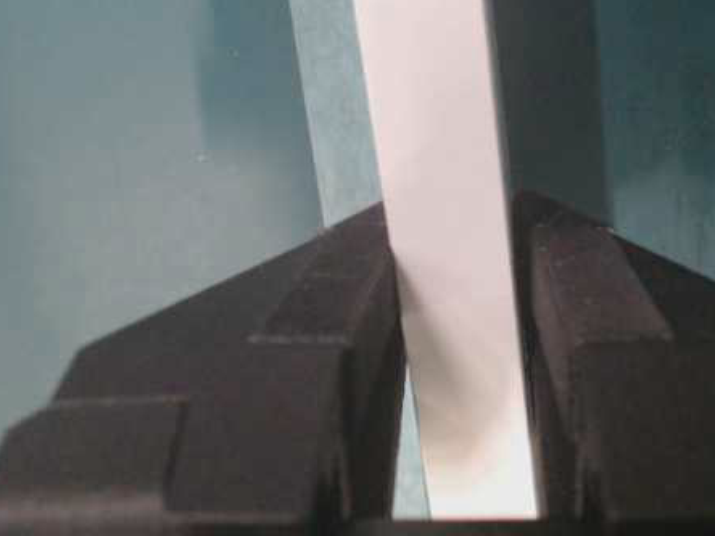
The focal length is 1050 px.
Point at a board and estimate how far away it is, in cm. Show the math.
Pixel: (416, 5)
Edge pixels: (375, 144), (497, 131)
Size in the image = sqrt((497 - 375)^2 + (144 - 131)^2) = 123 px
Actual size: about 1.4 cm
Distance = focal length * actual size / size in the image = 1050 * 1.4 / 123 = 12.0 cm
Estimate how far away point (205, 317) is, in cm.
9.7
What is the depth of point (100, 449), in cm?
7.5
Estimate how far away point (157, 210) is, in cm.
16.9
